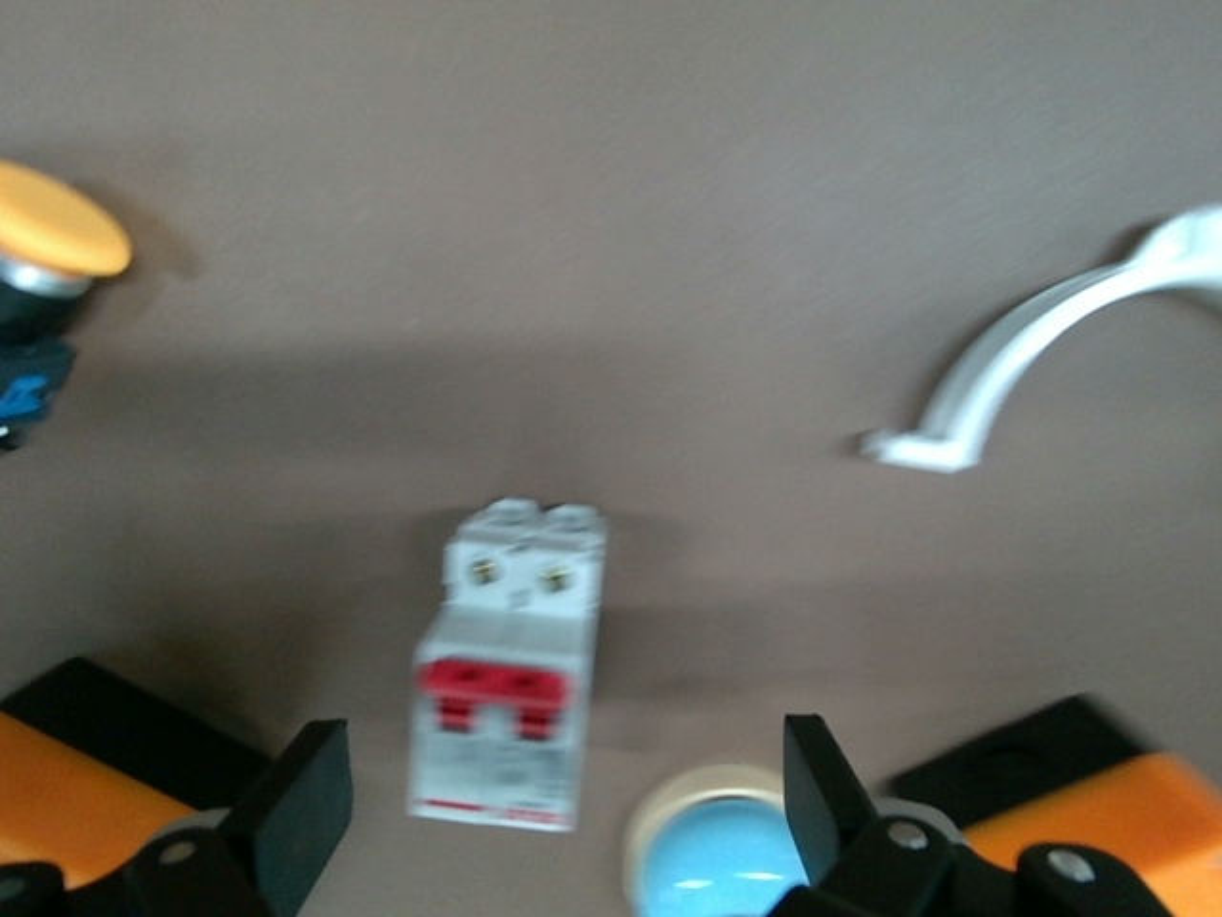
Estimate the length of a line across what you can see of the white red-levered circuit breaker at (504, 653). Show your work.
Physical span ~ 8.6 cm
Opposite edges: (486, 823), (522, 498)
Span in pixels = sqrt((522 - 486)**2 + (823 - 498)**2) = 327 px
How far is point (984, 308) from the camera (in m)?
0.206
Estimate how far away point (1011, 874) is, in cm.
10.2
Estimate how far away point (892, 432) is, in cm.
21.4
